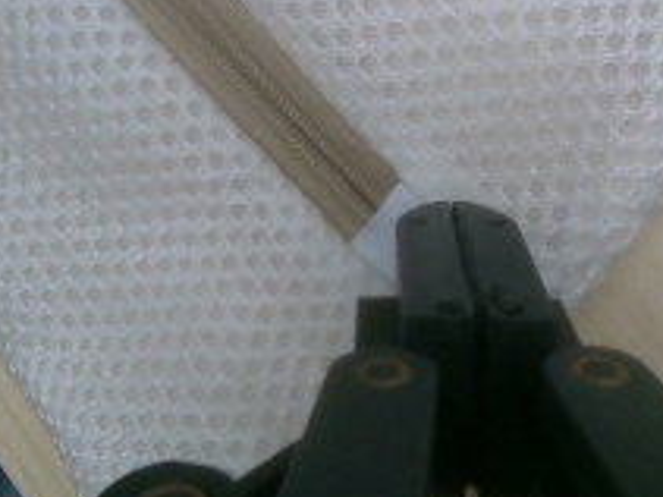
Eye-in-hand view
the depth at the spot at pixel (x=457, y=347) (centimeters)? 7.3 centimeters
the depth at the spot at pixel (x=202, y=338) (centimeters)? 12.0 centimeters
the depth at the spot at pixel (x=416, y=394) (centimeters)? 6.6 centimeters
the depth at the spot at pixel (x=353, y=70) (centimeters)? 11.4 centimeters
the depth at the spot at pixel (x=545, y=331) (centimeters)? 7.1 centimeters
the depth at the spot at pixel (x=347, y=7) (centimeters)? 11.3 centimeters
